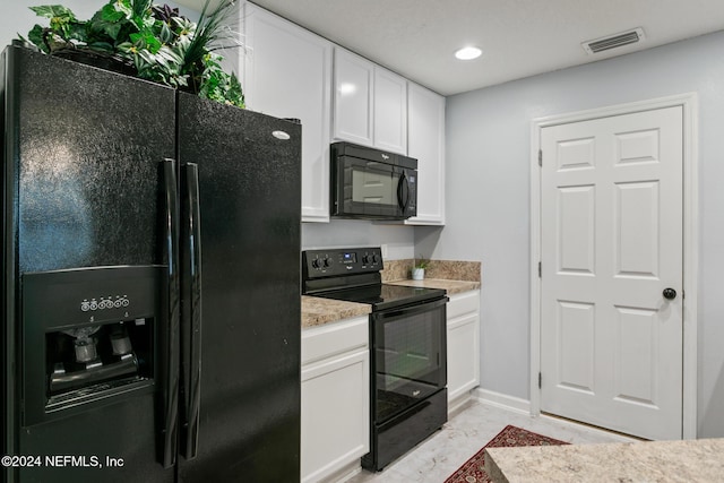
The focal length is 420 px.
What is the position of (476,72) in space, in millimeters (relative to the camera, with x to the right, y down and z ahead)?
(813, -1193, 2986)

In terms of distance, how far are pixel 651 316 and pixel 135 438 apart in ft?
9.16

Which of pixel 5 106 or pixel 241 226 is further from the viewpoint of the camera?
pixel 241 226

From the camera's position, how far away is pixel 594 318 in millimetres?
2789

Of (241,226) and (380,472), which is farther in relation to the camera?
(380,472)

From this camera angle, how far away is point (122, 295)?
104 cm

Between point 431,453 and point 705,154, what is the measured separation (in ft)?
7.69

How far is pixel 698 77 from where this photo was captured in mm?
2445

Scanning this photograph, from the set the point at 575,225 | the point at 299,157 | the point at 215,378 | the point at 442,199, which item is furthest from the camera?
the point at 442,199

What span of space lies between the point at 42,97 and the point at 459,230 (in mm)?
2905

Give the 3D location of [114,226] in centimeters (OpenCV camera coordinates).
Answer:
(-61, -4, 105)

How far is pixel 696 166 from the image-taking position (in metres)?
2.43

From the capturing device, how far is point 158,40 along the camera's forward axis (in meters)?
1.27

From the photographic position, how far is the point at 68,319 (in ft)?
3.14

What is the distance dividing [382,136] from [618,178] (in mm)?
1532

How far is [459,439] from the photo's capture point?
267 cm

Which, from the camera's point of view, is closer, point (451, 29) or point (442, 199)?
point (451, 29)

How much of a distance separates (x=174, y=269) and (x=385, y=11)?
5.78ft

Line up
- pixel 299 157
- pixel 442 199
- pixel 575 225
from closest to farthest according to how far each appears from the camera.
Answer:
pixel 299 157 < pixel 575 225 < pixel 442 199

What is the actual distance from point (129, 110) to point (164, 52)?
0.26 m

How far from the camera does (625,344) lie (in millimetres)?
2676

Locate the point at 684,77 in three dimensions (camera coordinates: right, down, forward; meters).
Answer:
(1.90, -0.97, 2.48)

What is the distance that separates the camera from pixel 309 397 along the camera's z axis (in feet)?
6.17
